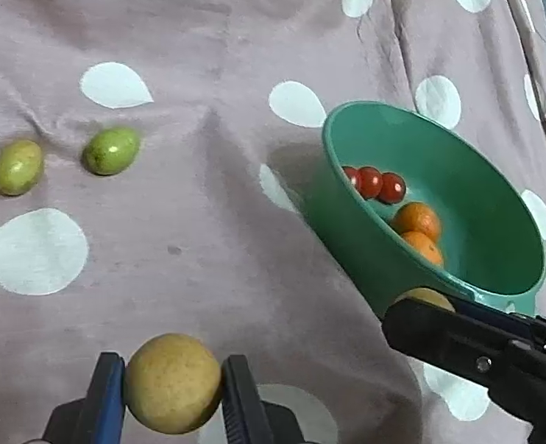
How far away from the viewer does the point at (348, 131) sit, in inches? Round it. 14 in.
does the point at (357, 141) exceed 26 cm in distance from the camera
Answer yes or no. Yes.
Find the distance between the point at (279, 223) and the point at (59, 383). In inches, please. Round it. 7 in.
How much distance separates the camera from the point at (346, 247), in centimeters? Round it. 28 cm.
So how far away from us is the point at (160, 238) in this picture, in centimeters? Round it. 30 cm.
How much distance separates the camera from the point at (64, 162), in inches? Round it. 12 in.
